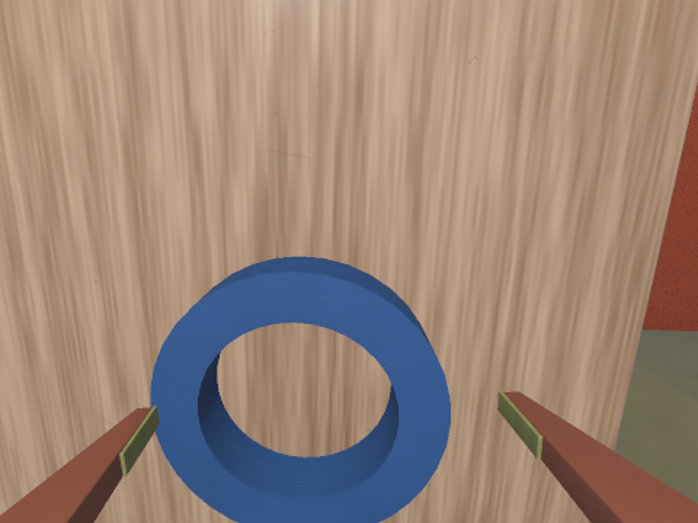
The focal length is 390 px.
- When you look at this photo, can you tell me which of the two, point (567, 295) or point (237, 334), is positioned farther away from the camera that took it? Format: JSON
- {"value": "point (567, 295)"}
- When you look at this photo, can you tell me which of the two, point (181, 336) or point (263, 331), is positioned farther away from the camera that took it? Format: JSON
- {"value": "point (263, 331)"}
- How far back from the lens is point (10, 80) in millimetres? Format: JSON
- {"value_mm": 136}
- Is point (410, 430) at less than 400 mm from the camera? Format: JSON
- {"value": true}
